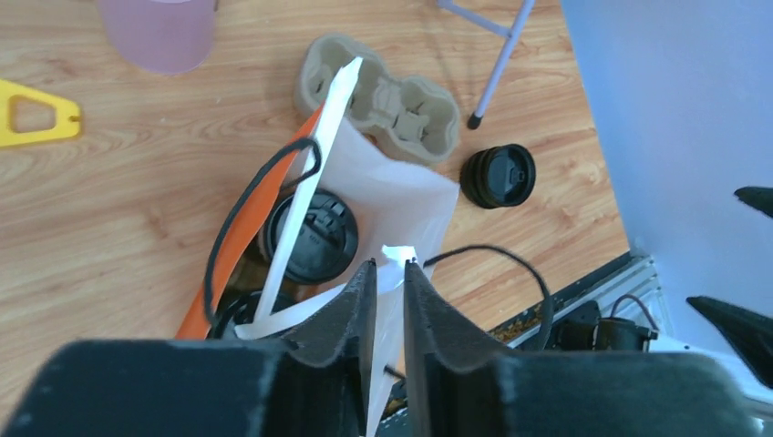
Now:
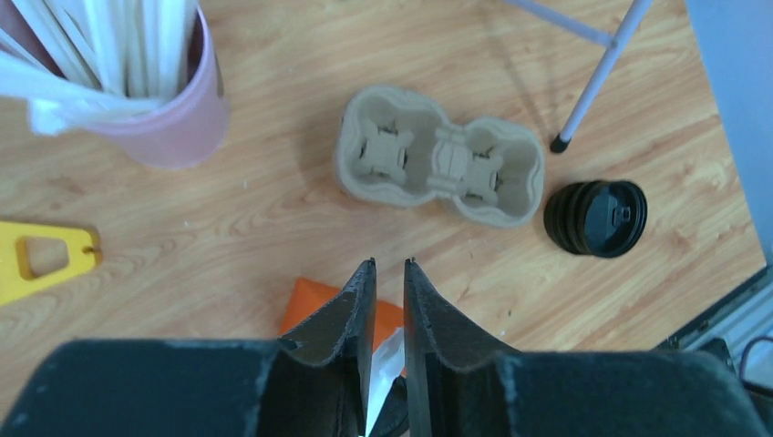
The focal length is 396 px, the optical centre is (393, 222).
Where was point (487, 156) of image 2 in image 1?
[417, 112]
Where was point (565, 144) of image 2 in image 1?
[478, 120]
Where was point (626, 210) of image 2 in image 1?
[521, 173]
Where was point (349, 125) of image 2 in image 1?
[313, 56]
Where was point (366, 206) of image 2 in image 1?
hidden
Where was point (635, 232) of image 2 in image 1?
[528, 190]
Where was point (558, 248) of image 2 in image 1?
[469, 201]
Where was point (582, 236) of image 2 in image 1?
[487, 185]
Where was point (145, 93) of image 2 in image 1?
out of view
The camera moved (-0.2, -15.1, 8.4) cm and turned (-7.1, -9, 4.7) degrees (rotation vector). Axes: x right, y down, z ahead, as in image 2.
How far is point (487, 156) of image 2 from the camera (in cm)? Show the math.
Same point in image 1: (417, 112)
Lens distortion: small
Without the rotation = (417, 112) rotated by (7.1, 9, -4.7) degrees = (471, 50)
Parallax in y = 50 - 156 = -106 px
Pixels from centre = 50 - 222 = -172 px
Depth = (focal length * move down - pixels from centre * move ahead) / parallax = (396 * (-15.1) - (-172) * 8.4) / (-106) = (-5979.6 - (-1444.8)) / (-106) = -4534.8 / (-106) = 42.8 cm
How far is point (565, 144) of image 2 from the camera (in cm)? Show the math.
Same point in image 1: (478, 120)
Lens distortion: small
Without the rotation = (478, 120) rotated by (7.1, 9, -4.7) degrees = (539, 49)
Parallax in y = 49 - 144 = -95 px
Pixels from centre = 49 - 222 = -173 px
Depth = (focal length * move down - pixels from centre * move ahead) / parallax = (396 * (-15.1) - (-173) * 8.4) / (-95) = (-5979.6 - (-1453.2)) / (-95) = -4526.4 / (-95) = 47.6 cm
